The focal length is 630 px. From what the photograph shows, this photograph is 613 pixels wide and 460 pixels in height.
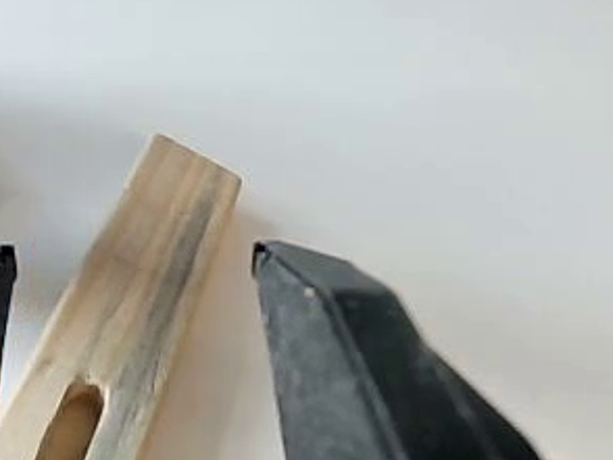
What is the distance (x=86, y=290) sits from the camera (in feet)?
0.51

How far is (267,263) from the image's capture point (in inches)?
3.85

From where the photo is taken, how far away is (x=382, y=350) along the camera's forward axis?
0.229 ft

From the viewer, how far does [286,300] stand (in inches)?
3.46

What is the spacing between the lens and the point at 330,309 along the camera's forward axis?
0.07m

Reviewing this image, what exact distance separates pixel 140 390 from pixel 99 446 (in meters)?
0.02

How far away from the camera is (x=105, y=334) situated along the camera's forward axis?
147mm

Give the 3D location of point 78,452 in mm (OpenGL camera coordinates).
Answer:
(-47, -47, -127)

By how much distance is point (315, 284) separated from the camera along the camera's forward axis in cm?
7.9

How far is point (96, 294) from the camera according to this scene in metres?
0.15

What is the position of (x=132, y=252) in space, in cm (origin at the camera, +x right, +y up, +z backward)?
(-4.7, -0.6, -16.6)

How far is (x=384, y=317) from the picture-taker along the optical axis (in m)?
0.07

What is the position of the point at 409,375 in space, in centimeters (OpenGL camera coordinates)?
(1.0, -1.5, -6.8)
